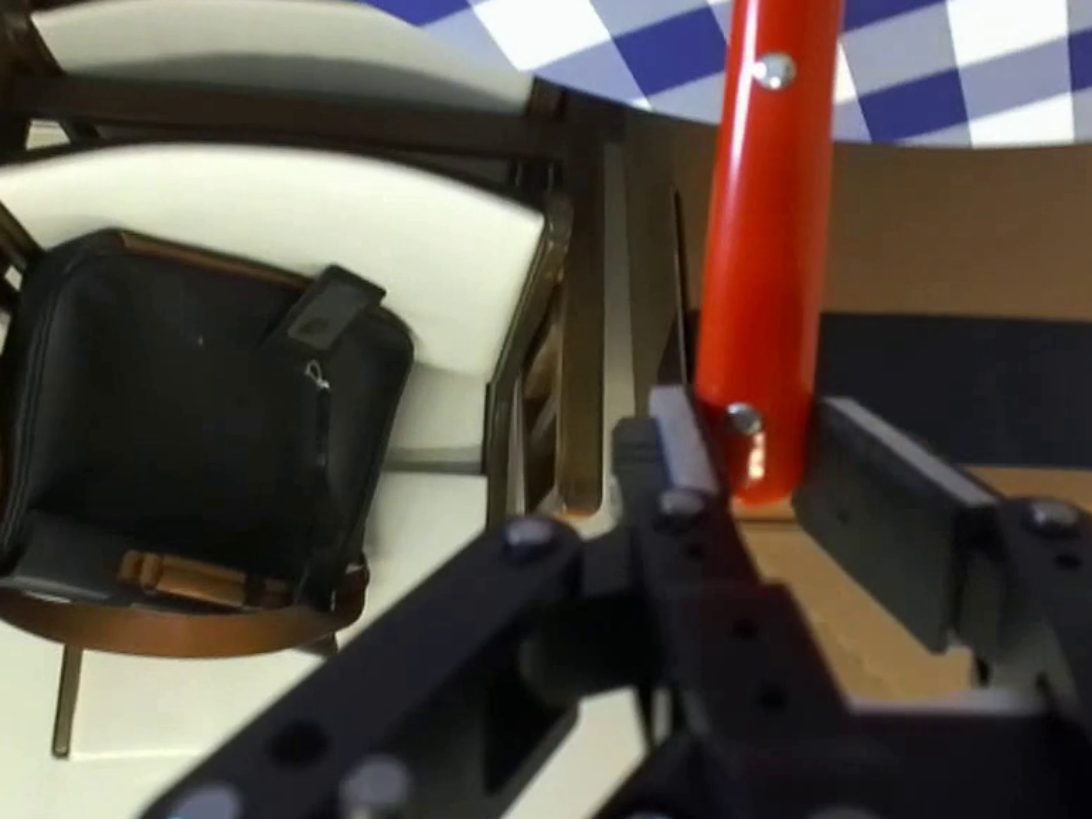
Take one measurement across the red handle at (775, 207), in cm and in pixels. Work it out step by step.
Real size ≈ 1.7 cm
Endpoints: (712, 201), (828, 212)
Size in the image = √((828 - 712)² + (212 - 201)²) = 117 px
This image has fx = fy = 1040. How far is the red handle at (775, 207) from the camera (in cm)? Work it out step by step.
Distance = focal length × real size / size in the image = 1040 × 1.7 / 117 = 15.1 cm
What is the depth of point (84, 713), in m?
1.184
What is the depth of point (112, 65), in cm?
91.6
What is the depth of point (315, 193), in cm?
85.1
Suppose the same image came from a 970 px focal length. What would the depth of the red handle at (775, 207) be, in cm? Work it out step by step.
Distance = focal length × real size / size in the image = 970 × 1.7 / 117 = 14.1 cm
